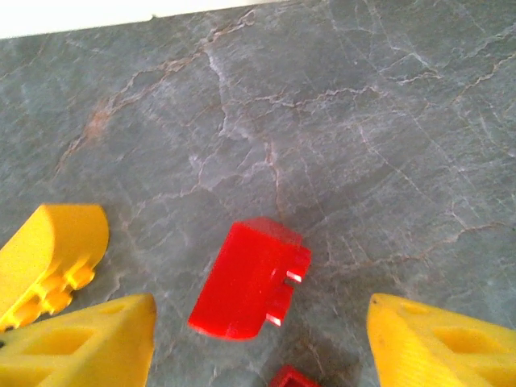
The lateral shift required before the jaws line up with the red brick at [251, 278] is 0.3 cm left.
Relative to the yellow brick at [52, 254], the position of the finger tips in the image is lower.
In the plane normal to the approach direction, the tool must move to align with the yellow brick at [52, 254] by 7.6 cm left and 0.2 cm up.
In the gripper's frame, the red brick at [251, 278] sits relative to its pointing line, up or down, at 1.2 cm up.
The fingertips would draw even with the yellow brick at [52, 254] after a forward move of 2.3 cm.
